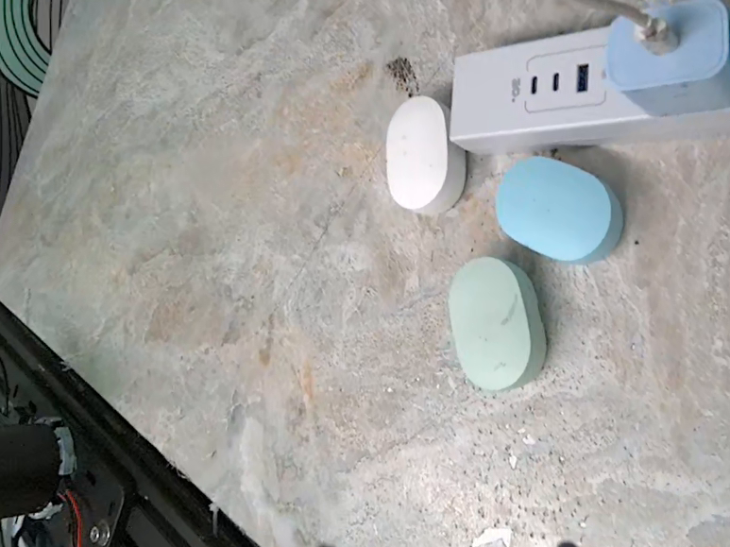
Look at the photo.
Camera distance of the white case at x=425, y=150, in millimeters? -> Around 336 millimeters.
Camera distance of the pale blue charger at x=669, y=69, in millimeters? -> Around 225 millimeters.
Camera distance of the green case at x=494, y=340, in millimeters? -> Around 293 millimeters.
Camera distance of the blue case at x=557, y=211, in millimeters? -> Around 288 millimeters.
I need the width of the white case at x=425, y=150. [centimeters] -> Around 4.5 centimeters, I'd say.
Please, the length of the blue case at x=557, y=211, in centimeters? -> close to 6.1 centimeters
